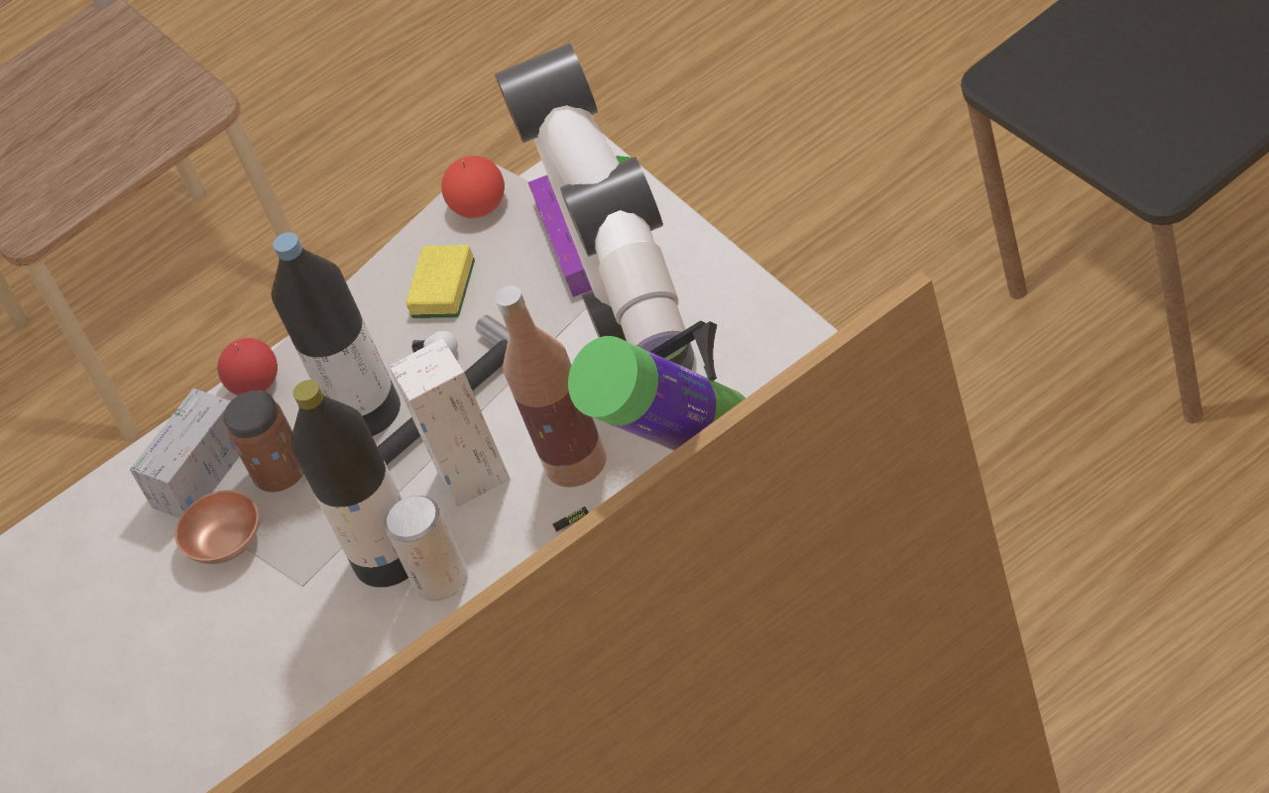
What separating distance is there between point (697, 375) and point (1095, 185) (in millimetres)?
1129

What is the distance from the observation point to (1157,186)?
422.8cm

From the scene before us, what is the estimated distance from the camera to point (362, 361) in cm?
369.2

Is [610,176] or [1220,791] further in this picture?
[1220,791]

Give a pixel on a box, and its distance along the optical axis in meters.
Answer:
(186, 455), 3.720 meters

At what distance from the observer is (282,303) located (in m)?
3.611

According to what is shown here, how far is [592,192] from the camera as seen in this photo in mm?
3454

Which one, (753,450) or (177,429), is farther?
(177,429)

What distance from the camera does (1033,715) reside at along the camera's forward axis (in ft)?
13.079

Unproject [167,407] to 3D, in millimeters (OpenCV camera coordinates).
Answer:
(-767, 19, 5065)

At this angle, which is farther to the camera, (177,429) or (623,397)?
(177,429)

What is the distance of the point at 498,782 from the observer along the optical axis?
11.155 ft

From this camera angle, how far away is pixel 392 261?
3962 millimetres

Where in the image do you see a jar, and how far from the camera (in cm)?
(263, 440), 367.6 cm

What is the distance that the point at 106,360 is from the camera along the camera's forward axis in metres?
5.171

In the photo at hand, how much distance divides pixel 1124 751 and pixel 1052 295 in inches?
33.39

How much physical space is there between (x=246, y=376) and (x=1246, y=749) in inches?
56.69

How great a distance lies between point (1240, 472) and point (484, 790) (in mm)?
1525

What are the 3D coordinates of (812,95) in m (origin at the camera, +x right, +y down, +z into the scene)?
(0.298, -0.504, 5.172)
